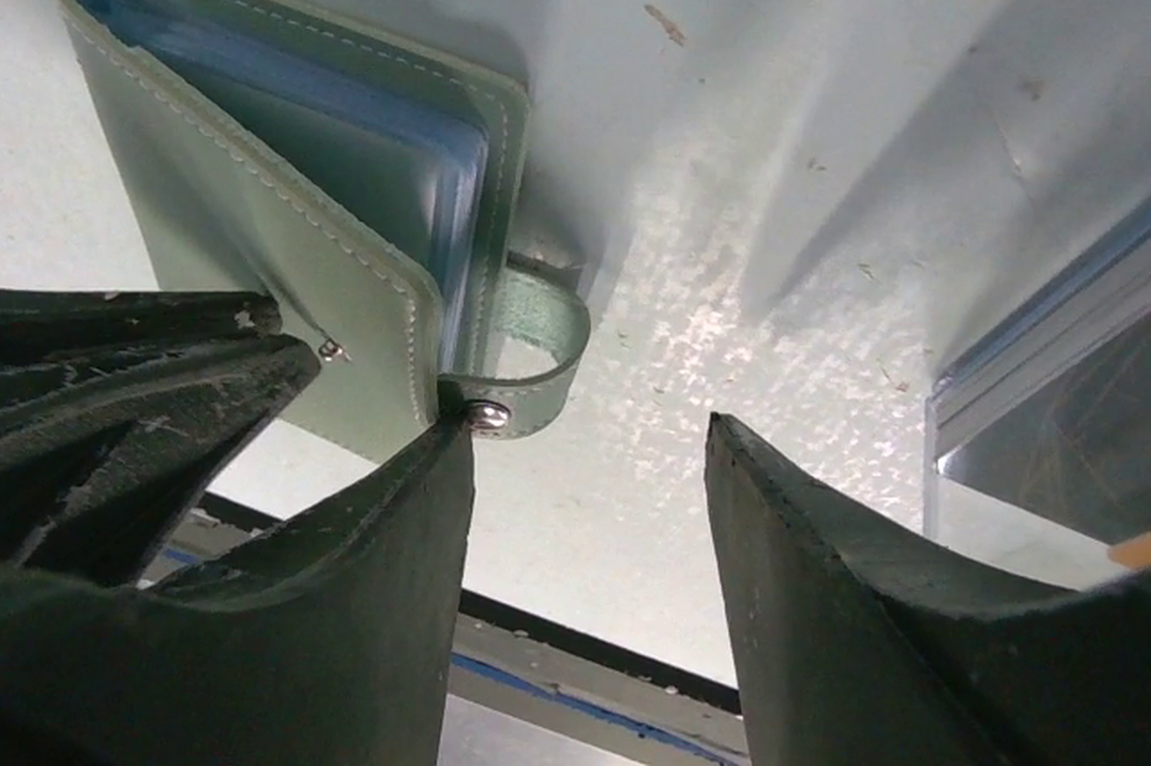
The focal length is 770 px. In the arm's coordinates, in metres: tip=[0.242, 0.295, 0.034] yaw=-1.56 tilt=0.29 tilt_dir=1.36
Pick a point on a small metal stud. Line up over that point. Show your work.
Small metal stud: pixel (485, 412)
Where the gripper would land: (616, 349)
Error right in the picture: about -0.016 m
Error up in the picture: about 0.009 m, ignoring height (the point only appears below the landing spot because of the viewpoint)
Picture right, in the arm's axes = (cos(yaw), sin(yaw)) = (cos(-1.56), sin(-1.56)) = (0.011, -1.000)
Picture up, in the arm's axes = (-sin(yaw), cos(yaw)) = (1.000, 0.011)
Move = error right * picture right + error up * picture up = -0.016 * (0.011, -1.000) + 0.009 * (1.000, 0.011) = (0.009, 0.016) m
Target = tip + move = (0.242, 0.295) + (0.009, 0.016) = (0.251, 0.311) m
Length of the move = sqrt(0.009^2 + 0.016^2) = 0.018 m
Lined up before moving (within 0.02 m)? 0.018 < 0.02, so yes
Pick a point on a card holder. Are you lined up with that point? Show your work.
Card holder: pixel (244, 161)
Where the gripper would land: (616, 349)
Error right in the picture: about -0.050 m
Error up in the picture: about 0.056 m
Picture right, in the arm's axes = (cos(yaw), sin(yaw)) = (cos(-1.56), sin(-1.56)) = (0.011, -1.000)
Picture up, in the arm's axes = (-sin(yaw), cos(yaw)) = (1.000, 0.011)
Move = error right * picture right + error up * picture up = -0.050 * (0.011, -1.000) + 0.056 * (1.000, 0.011) = (0.055, 0.051) m
Target = tip + move = (0.242, 0.295) + (0.055, 0.051) = (0.297, 0.346) m
Length of the move = sqrt(0.055^2 + 0.051^2) = 0.075 m
Lined up (within 0.02 m)? 0.075 >= 0.02, so no
